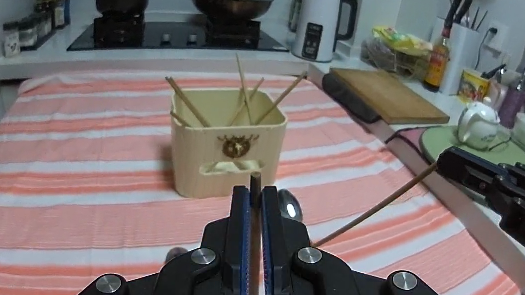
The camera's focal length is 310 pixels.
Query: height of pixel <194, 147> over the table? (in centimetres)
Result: 9.1
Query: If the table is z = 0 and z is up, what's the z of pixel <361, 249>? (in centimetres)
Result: 0.0
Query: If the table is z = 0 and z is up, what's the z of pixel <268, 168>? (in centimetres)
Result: 4.4
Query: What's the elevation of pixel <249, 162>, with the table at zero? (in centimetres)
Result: 5.9
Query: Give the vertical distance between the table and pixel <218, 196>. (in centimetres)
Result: 0.0
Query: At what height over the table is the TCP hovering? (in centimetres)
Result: 23.6
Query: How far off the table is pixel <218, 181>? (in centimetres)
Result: 3.0
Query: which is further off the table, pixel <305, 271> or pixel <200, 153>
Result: pixel <305, 271>
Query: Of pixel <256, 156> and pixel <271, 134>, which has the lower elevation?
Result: pixel <256, 156>
